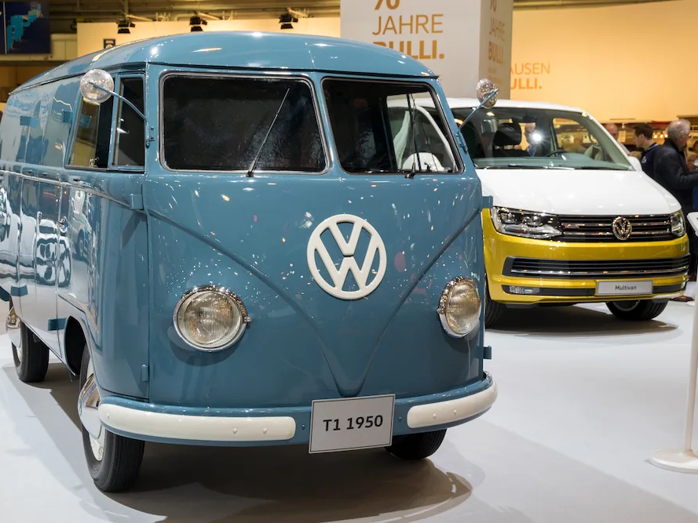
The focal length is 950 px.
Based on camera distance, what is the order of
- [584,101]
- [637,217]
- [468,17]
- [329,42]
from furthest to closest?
[584,101] > [468,17] > [637,217] > [329,42]

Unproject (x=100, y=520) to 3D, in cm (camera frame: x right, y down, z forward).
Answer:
(-100, 104, 379)

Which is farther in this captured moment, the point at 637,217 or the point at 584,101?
the point at 584,101

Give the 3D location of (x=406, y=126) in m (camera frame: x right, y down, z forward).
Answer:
(0.27, -0.64, 4.45)

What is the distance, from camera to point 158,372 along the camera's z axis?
11.7 feet

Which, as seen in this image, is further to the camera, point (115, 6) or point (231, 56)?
point (115, 6)

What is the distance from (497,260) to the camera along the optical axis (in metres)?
7.71

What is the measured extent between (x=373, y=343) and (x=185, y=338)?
740 mm

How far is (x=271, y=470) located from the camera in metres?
4.44

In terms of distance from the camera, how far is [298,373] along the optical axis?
364 cm

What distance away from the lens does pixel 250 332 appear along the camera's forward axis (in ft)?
11.7

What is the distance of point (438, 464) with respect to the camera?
4.64 m

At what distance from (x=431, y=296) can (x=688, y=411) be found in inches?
68.0

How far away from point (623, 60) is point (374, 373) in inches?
588

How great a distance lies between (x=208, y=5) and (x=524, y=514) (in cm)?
1916

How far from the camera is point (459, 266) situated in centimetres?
398

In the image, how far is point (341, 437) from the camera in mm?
3641

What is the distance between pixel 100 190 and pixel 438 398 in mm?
1620

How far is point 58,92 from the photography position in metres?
5.06

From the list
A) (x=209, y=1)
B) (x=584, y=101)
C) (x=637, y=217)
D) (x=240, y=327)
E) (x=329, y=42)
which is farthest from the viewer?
(x=209, y=1)

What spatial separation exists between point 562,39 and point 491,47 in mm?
6804

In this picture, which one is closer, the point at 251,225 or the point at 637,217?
the point at 251,225

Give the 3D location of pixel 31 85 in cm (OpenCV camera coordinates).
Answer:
(-197, -109, 583)
